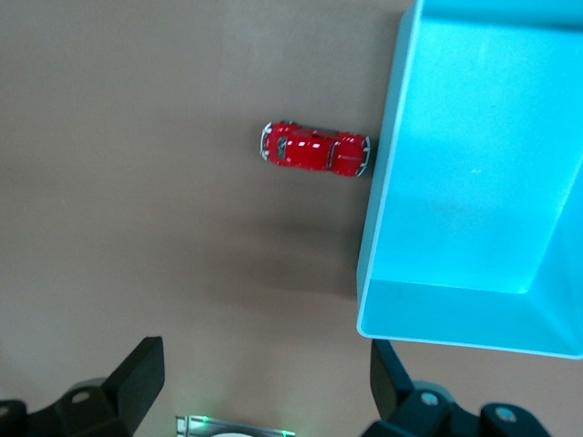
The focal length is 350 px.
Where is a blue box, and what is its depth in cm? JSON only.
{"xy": [470, 261], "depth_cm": 43.2}
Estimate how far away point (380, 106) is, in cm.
37.0
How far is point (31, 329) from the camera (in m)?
0.518
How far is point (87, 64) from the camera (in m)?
0.369
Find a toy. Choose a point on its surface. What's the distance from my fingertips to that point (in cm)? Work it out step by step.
Where the fingertips would meet: at (270, 348), depth ≈ 16.4 cm
Toy: at (290, 145), depth ≈ 35.7 cm
Ahead = object depth - fingertip depth = 35.7 - 16.4 = 19.3 cm
Right of the fingertips ≈ 0.7 cm
Down from the fingertips ≈ -13.5 cm
Total distance = sqrt(ahead^2 + right^2 + down^2) = sqrt(19.3^2 + 0.7^2 + (-13.5)^2) = 23.6 cm
